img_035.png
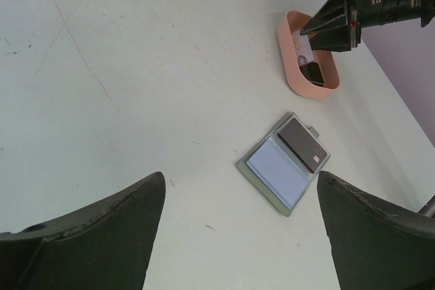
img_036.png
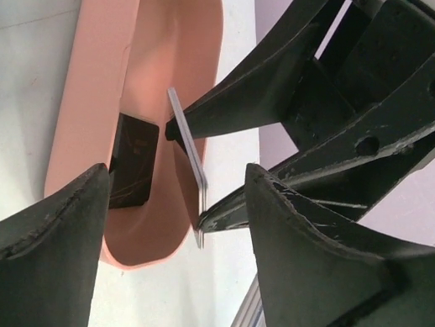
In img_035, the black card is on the right.
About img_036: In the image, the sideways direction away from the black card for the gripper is right.
